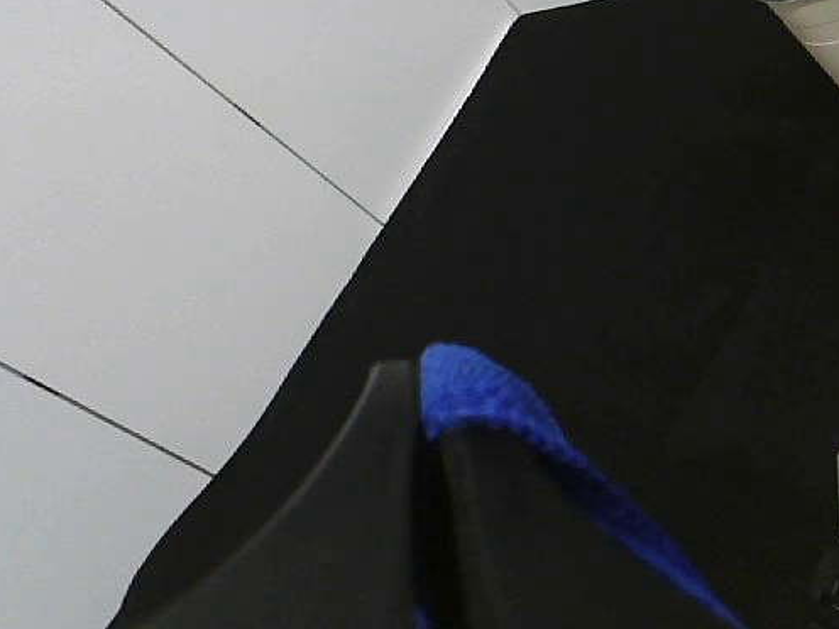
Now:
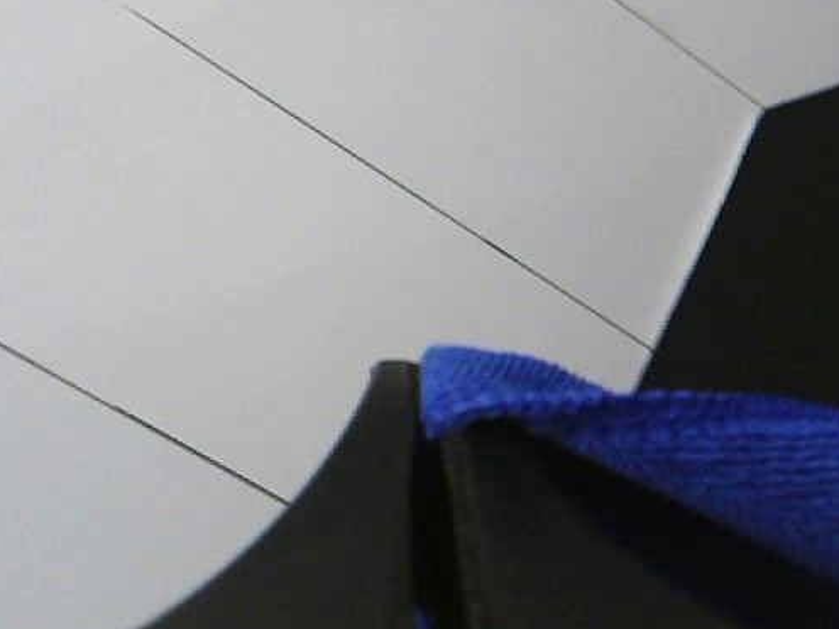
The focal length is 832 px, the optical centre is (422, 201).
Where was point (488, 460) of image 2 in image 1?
on the gripper
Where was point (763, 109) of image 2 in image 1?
[520, 15]
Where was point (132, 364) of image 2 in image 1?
out of view
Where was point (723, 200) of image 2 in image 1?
[473, 98]
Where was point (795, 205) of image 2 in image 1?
[534, 109]
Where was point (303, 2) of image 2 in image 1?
out of view
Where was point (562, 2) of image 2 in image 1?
out of view
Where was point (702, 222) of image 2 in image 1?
[452, 117]
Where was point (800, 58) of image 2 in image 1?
out of view
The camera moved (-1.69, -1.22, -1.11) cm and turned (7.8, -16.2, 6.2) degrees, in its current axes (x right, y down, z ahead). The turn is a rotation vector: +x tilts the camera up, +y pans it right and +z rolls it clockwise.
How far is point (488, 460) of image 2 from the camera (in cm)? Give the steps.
Same point in image 1: it moves with the camera, so can't triangulate
Depth by eye ≈ 8.8 cm
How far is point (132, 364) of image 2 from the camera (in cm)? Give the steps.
Same point in image 1: out of view, so can't triangulate
Depth by eye ≈ 97.2 cm
